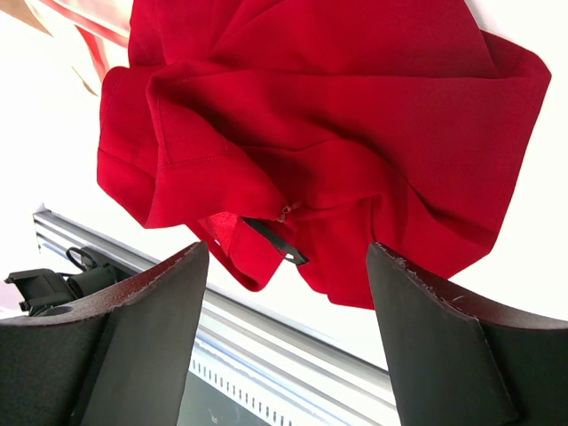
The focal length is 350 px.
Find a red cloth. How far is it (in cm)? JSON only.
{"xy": [377, 117], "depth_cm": 23.5}
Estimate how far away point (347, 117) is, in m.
0.243
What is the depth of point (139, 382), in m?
0.091
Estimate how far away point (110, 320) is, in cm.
7.7
